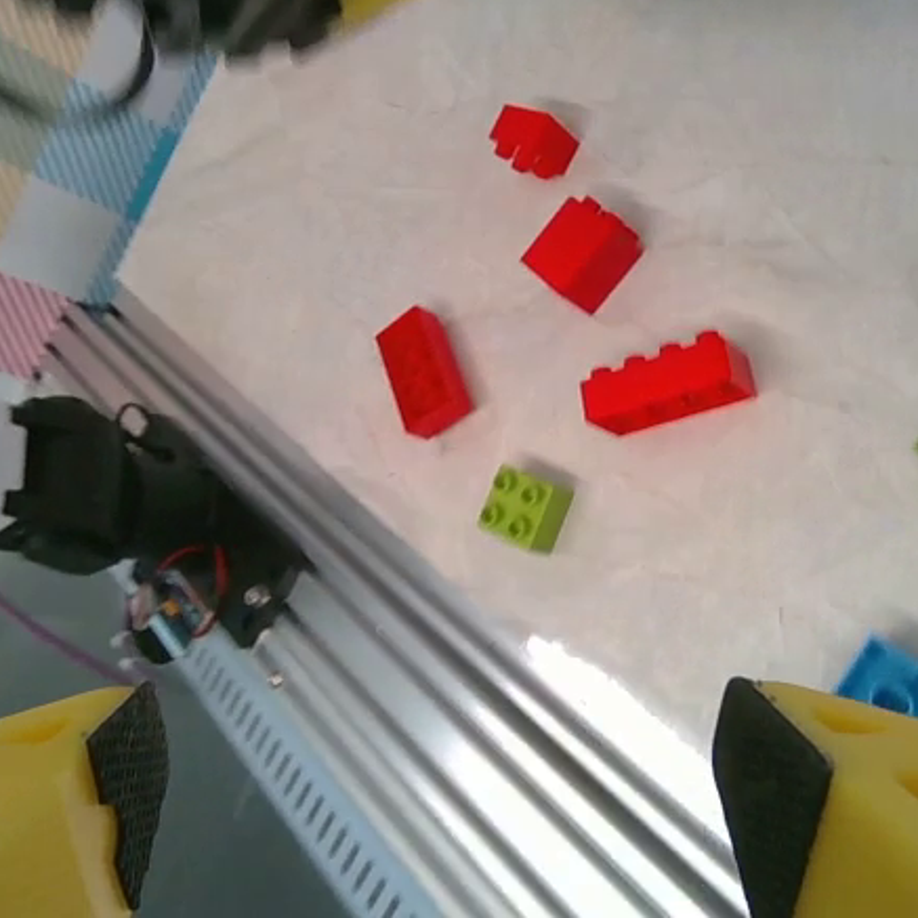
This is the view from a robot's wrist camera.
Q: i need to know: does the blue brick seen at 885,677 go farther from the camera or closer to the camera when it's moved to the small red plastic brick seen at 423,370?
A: farther
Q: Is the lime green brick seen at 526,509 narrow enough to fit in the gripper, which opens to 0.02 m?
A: no
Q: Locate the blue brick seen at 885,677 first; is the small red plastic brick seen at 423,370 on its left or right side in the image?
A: left
